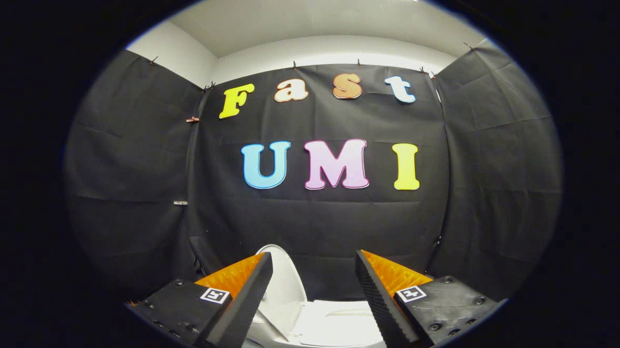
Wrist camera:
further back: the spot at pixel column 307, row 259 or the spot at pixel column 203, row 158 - The spot at pixel column 203, row 158.
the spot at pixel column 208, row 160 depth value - 108.8 centimetres.
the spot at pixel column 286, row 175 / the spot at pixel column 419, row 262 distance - 101.3 centimetres.
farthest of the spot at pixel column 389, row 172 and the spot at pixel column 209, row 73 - The spot at pixel column 209, row 73.
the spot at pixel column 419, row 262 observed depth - 75.2 centimetres.
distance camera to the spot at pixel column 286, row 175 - 96.8 centimetres.
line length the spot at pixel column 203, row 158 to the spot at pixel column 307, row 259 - 106.2 centimetres.
